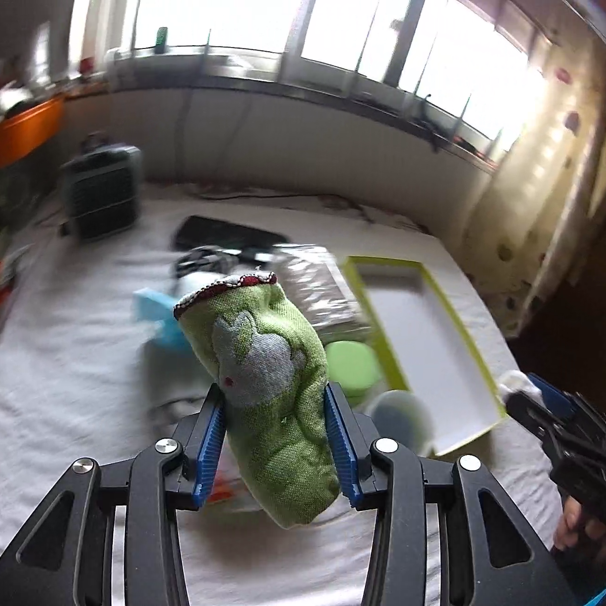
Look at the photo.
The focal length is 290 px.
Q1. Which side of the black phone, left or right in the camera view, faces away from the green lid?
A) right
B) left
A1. B)

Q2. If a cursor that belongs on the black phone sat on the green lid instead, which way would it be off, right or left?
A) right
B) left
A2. A)

